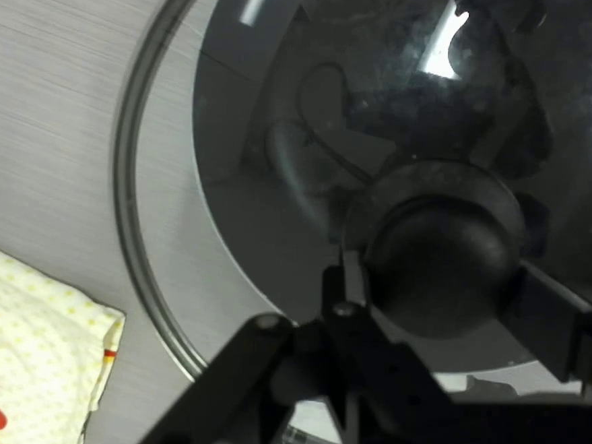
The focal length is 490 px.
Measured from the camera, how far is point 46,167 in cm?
40.0

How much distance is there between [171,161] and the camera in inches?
14.79

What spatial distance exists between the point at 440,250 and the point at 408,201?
0.02 meters

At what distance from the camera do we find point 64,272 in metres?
0.43

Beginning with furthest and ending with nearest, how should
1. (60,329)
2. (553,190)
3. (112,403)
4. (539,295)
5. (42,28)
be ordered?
(112,403) > (60,329) > (42,28) > (553,190) > (539,295)

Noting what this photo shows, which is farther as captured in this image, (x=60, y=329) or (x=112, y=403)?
(x=112, y=403)

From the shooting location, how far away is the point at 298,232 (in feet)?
0.69

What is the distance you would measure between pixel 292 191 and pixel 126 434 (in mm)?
372

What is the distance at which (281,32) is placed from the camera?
0.619 feet

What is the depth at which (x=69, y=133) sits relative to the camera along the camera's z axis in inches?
15.21

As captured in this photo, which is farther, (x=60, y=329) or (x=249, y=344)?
(x=60, y=329)

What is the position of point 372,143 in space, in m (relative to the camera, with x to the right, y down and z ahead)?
(0.030, -0.031, 0.192)

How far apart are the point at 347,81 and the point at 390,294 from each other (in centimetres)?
8.6

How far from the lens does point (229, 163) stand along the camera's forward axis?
0.21 m

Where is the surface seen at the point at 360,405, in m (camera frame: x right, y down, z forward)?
(0.013, 0.038, 0.100)

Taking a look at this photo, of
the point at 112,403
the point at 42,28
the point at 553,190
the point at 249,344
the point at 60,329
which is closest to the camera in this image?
the point at 249,344

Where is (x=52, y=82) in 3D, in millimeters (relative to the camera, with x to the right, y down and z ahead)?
(-174, -100, 376)

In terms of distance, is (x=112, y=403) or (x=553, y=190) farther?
(x=112, y=403)

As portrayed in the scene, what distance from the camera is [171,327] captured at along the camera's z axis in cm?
22.4

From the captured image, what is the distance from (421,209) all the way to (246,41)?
0.10 meters

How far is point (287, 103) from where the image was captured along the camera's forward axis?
0.20 metres

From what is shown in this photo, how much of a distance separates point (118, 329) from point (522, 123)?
1.180 ft

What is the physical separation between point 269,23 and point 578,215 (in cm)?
14.0
